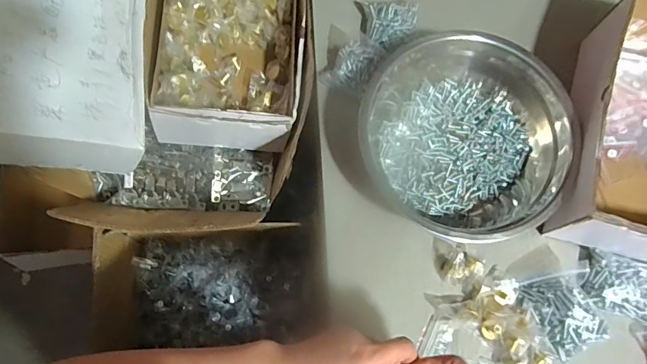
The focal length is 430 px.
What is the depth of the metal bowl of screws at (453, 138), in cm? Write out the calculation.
Edge pixels: (357, 134), (576, 134)
Physical span: about 26.8 cm
Apparent span = 576 - 357 = 219 px
Depth = focal length * physical span / apparent span = 430 * 26.8 / 219 = 52.6 cm
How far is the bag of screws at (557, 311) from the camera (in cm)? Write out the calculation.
Edge pixels: (533, 278), (577, 354)
Physical span: about 10.3 cm
Apparent span = sqrt((577 - 533)^2 + (354 - 278)^2) = 88 px
Depth = focal length * physical span / apparent span = 430 * 10.3 / 88 = 50.3 cm
